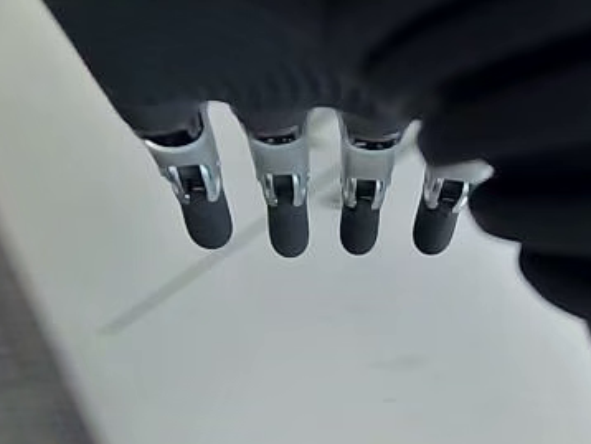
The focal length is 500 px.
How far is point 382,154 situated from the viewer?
0.507 ft

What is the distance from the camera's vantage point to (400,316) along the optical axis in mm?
509

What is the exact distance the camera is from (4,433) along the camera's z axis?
65.4 cm

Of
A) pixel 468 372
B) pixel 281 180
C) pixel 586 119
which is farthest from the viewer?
pixel 468 372

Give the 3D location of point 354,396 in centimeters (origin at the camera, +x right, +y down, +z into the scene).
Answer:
(6.3, 19.0, 52.7)

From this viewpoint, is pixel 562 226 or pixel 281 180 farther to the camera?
pixel 281 180

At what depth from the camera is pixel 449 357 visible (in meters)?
0.48

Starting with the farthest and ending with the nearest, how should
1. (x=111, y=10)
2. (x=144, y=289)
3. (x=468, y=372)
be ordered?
(x=144, y=289), (x=468, y=372), (x=111, y=10)

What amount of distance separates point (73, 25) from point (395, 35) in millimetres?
56

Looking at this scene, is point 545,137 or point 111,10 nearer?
point 545,137

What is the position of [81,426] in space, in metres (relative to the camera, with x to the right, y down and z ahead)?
(-0.285, 0.279, 0.718)

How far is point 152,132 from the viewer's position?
131 mm

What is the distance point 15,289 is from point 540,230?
2.690 feet

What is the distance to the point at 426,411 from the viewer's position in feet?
1.59

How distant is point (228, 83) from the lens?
91 mm

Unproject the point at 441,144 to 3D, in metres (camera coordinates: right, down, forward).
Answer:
(0.023, -0.012, 0.075)

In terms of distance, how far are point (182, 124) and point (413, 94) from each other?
0.07m

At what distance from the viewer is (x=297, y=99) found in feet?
0.30

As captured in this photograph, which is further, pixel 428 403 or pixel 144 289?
pixel 144 289

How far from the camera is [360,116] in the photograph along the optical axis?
94 millimetres

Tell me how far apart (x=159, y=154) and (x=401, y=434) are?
0.45 m

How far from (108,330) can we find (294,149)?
603 millimetres

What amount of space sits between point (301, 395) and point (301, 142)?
473 millimetres
